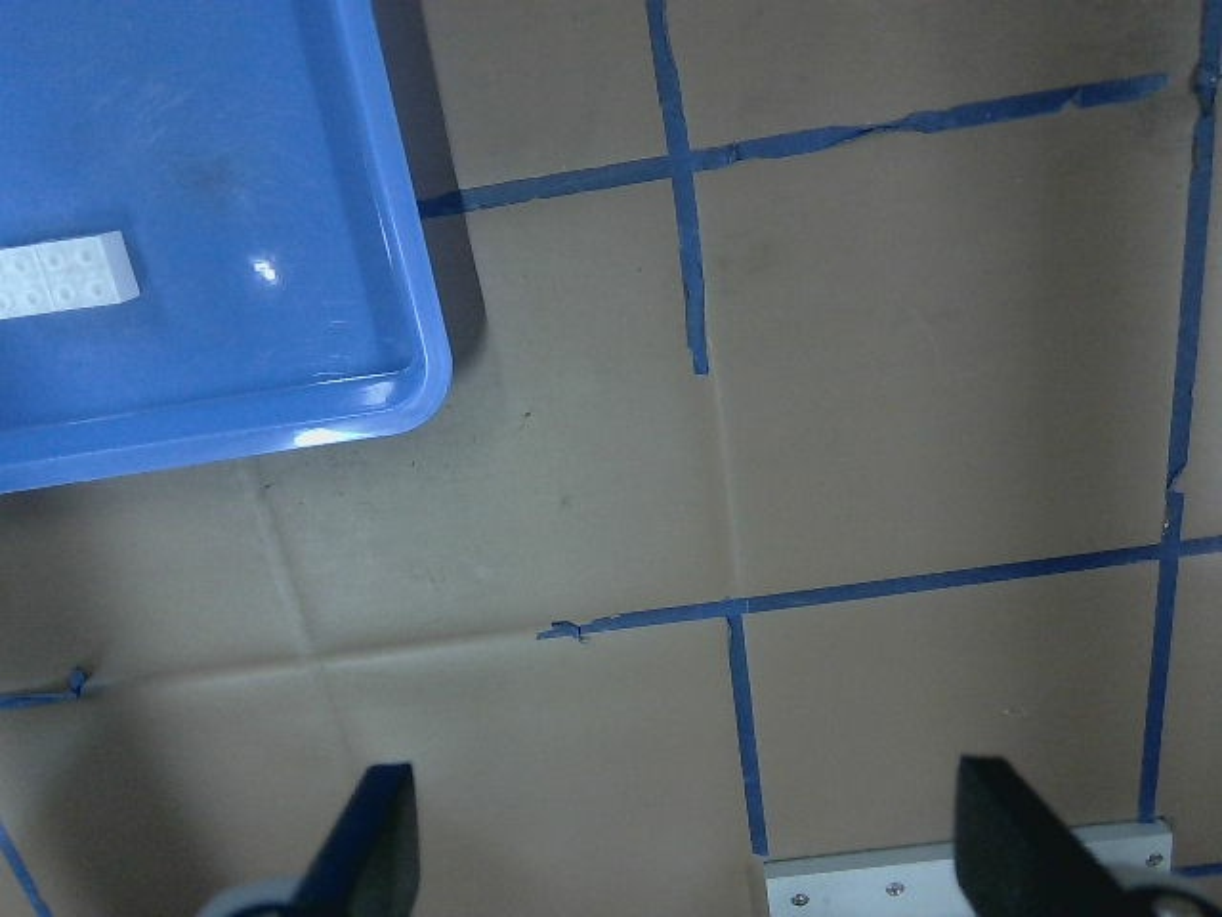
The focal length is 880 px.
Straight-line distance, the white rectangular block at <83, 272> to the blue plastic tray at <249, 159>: 9.5 centimeters.
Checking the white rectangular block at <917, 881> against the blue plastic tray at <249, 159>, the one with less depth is the blue plastic tray.
